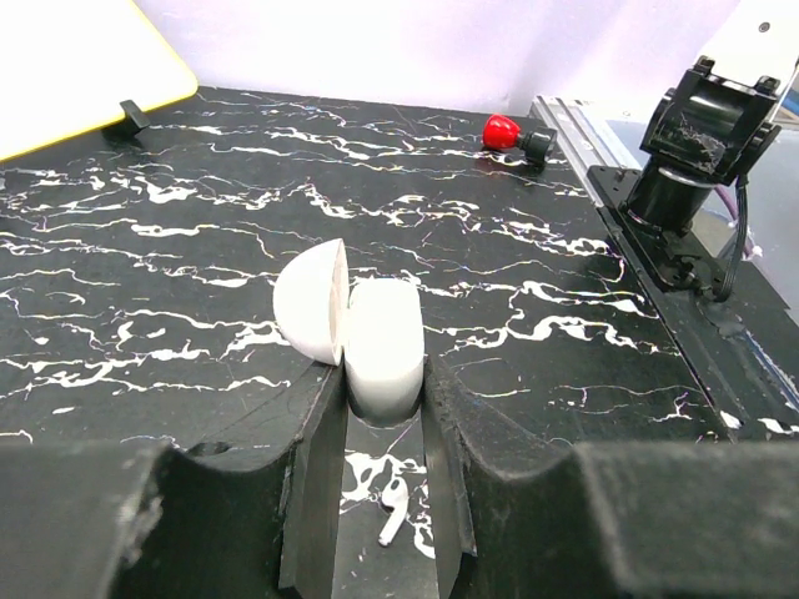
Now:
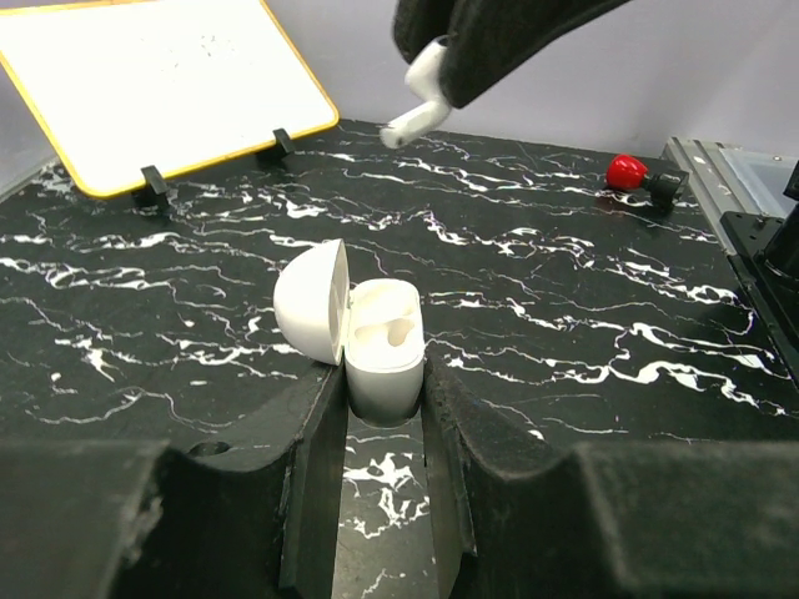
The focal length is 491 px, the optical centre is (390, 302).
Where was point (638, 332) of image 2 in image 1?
[529, 290]
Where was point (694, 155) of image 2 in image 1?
[558, 112]
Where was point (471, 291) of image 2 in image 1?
[364, 266]
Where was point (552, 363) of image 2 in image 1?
[453, 332]
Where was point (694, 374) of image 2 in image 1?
[582, 325]
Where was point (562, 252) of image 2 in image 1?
[449, 217]
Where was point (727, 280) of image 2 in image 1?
[598, 231]
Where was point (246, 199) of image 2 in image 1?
[97, 184]
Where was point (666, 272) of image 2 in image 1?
[546, 229]
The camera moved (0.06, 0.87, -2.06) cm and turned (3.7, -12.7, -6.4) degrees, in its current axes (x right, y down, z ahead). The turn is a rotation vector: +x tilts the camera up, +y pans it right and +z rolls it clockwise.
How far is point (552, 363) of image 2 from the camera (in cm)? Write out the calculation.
Same point in image 1: (453, 332)
Lens distortion: small
Corrected for the turn = (453, 332) rotated by (-3.7, 12.7, 6.4) degrees = (564, 380)
Shift in y = 380 - 363 = 17 px
Pixels from centre = 380 - 302 = 78 px
Depth = (focal length * move down - pixels from centre * move ahead) / shift = (491 * 0.87 - 78 * (-2.06)) / 17 = (427.17 - (-160.68)) / 17 = 587.85 / 17 = 34.6 cm
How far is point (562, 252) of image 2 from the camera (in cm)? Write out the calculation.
Same point in image 1: (449, 217)
Lens distortion: small
Corrected for the turn = (449, 217) rotated by (-3.7, 12.7, 6.4) degrees = (571, 259)
Shift in x = 571 - 562 = 9 px, too small to triangulate
Estimated depth ~ 45.7 cm
